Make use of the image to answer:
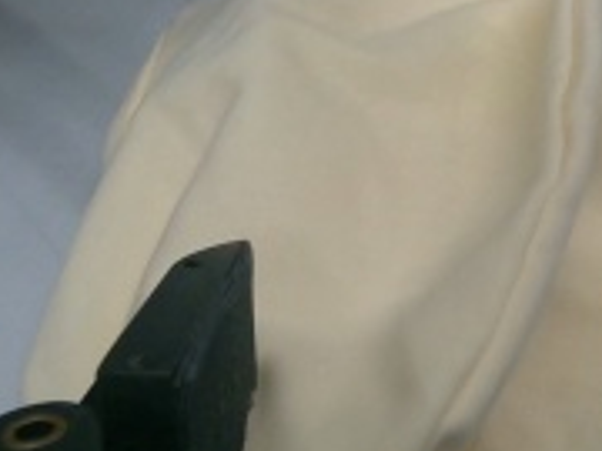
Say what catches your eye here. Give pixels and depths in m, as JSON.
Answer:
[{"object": "garment", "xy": [449, 188], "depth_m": 0.171}]

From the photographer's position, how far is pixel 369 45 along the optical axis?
0.20m

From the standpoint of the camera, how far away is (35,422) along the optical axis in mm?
72

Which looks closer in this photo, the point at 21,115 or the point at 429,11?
the point at 429,11

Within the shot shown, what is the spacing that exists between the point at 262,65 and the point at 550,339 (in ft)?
0.34

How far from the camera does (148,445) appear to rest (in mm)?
72

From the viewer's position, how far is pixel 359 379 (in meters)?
0.15

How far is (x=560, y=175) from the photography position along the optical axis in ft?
0.51

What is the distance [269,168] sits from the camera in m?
0.18

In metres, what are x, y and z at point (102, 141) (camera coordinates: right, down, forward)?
(-0.065, -0.027, 0.246)

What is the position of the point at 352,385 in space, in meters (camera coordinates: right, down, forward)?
(0.011, 0.033, 0.146)

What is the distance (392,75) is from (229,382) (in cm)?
12.3

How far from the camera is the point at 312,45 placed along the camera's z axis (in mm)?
201

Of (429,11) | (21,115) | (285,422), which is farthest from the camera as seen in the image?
(21,115)

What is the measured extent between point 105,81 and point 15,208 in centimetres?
5.7

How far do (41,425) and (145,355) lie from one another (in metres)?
0.01

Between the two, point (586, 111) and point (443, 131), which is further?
point (443, 131)

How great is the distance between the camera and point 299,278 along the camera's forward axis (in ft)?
0.55
